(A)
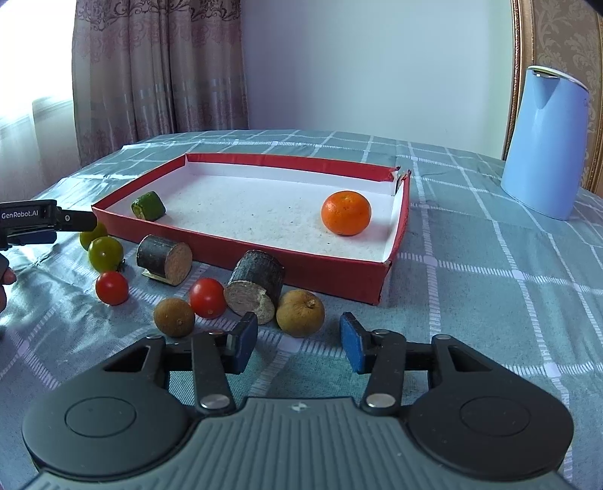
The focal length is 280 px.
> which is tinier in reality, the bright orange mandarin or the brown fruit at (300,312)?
brown fruit
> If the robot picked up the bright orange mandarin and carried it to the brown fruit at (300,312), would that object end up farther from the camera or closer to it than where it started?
closer
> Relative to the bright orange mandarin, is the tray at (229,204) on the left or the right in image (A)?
left
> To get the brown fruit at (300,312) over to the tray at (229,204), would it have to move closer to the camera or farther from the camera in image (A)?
farther
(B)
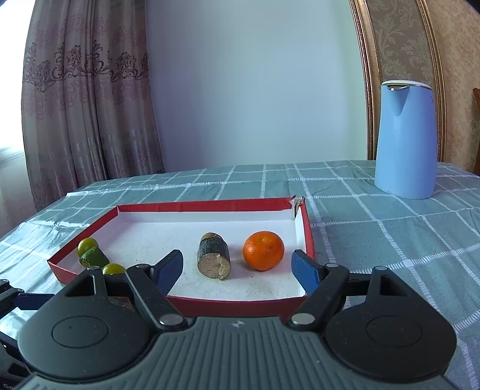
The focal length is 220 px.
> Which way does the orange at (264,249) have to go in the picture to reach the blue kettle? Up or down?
up
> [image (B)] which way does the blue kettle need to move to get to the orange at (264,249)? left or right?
left
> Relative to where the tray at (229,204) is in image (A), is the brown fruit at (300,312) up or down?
down
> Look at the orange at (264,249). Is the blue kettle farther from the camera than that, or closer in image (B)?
farther
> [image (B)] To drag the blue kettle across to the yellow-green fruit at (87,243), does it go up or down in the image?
down
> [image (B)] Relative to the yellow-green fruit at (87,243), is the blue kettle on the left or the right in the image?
right
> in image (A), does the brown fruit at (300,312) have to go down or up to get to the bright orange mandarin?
up
